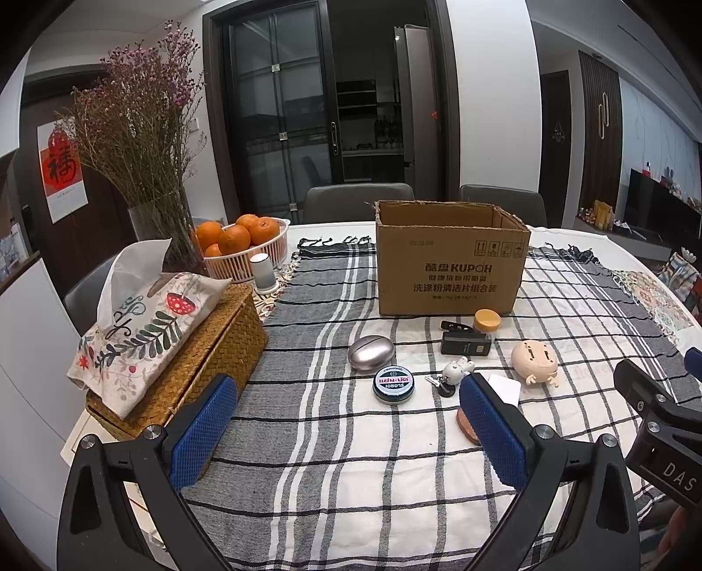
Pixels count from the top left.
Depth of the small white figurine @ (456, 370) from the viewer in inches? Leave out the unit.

11.3

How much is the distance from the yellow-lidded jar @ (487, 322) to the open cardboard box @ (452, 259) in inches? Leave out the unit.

3.9

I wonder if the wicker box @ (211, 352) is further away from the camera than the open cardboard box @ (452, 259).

No.

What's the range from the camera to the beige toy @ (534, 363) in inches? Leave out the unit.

10.5

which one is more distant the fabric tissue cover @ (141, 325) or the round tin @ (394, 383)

round tin

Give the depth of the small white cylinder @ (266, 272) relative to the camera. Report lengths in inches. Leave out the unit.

19.7

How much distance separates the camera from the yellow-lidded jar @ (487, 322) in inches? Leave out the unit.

13.3

